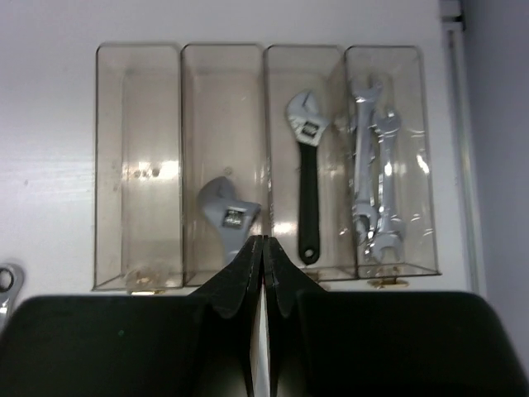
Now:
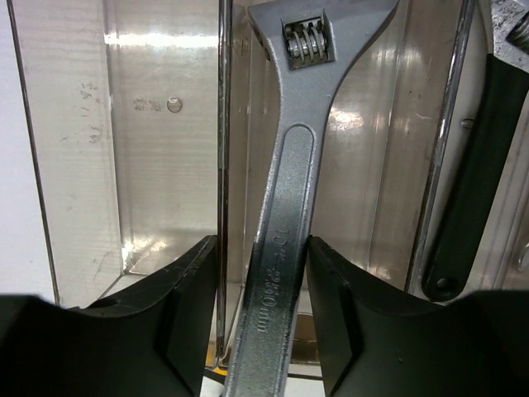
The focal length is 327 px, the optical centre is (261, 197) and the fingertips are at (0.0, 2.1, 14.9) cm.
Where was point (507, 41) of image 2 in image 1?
[303, 133]
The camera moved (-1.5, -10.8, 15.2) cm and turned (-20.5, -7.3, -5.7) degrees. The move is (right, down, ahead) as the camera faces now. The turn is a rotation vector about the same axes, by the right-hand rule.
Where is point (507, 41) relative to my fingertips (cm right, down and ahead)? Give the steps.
Same point in image 1: (303, 133)
Lens distortion: small
Without the rotation = (303, 133) rotated by (20.5, 7.3, 5.7) degrees = (370, 0)
Disparity in x = 370 - 507 = -137 px
Pixels from centre = 370 - 261 = 109 px
Depth = (focal length × move right - pixels from centre × move ahead) / disparity = (327 × (-1.5) - 109 × 15.2) / (-137) = (-490.5 - 1656.8) / (-137) = -2147.3 / (-137) = 15.7 cm
Right of the camera ≈ 12.0 cm
Down from the camera ≈ -7.6 cm
Offset = (right, down, depth) - fingertips = (12.0, -7.6, 15.7) - (0.0, 2.1, 14.9) = (12.0, -9.7, 0.8) cm
Between the fingers? no
